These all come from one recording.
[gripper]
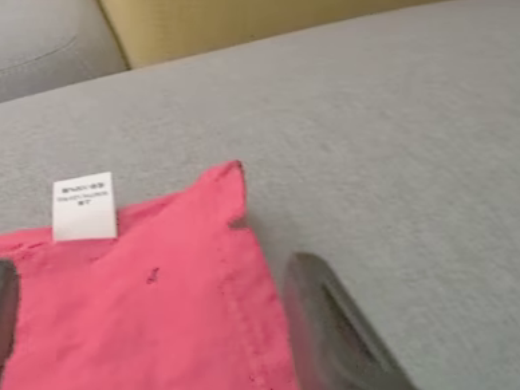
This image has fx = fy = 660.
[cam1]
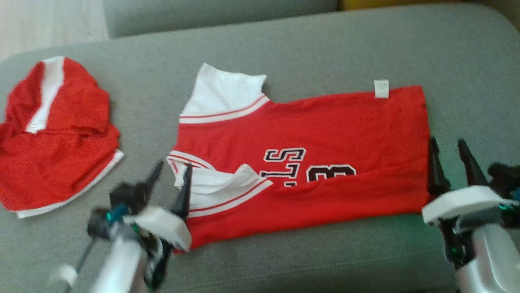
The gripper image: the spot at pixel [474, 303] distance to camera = 0.235 m
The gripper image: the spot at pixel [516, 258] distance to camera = 0.252 m
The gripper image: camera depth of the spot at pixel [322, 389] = 0.087 m
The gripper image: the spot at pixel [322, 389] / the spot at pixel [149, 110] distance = 0.306 m
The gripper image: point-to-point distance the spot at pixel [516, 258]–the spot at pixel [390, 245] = 0.042 m
